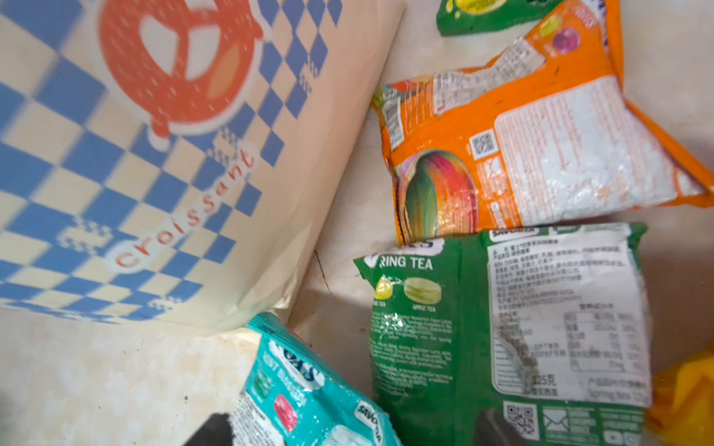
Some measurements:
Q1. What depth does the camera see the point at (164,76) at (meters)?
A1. around 0.101 meters

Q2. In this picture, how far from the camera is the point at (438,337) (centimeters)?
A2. around 16.0 centimeters

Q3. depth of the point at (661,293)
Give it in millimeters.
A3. around 159 millimeters

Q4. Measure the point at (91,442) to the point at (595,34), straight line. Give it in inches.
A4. around 17.8 inches

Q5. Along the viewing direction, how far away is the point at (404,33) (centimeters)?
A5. around 28.0 centimeters

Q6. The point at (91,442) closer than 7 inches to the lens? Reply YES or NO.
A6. NO

